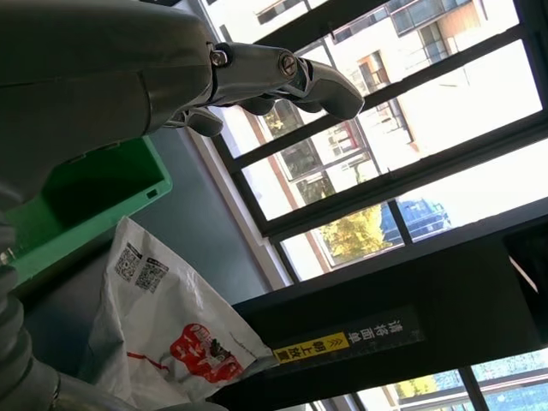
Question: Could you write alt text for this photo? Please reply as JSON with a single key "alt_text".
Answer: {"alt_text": "A tilted view of a grey robotic hand above a white plastic bag with a red print, next to a green bin, with windows and buildings beyond."}

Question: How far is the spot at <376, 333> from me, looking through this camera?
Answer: around 0.41 m

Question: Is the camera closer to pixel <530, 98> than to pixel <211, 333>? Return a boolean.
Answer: false

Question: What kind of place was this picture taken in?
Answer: Indoors, beside large windows

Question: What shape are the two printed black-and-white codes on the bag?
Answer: Square

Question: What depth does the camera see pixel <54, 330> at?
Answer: around 0.31 m

